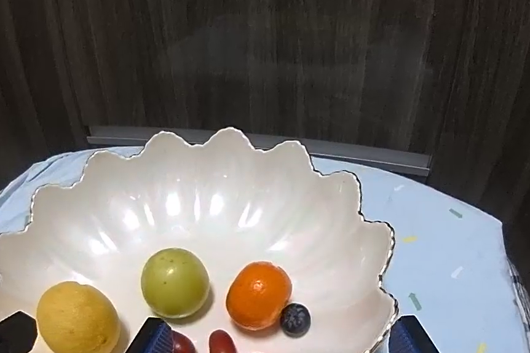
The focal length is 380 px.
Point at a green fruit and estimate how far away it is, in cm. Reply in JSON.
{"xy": [174, 276], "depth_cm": 23.7}
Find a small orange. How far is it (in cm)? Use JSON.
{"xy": [259, 293], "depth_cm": 23.0}
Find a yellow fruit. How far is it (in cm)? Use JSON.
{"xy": [78, 323], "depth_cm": 19.7}
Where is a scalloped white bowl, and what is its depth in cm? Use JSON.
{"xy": [235, 204], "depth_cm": 32.5}
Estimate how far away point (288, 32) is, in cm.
44.6
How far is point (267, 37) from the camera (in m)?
0.455
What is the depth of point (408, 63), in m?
0.442
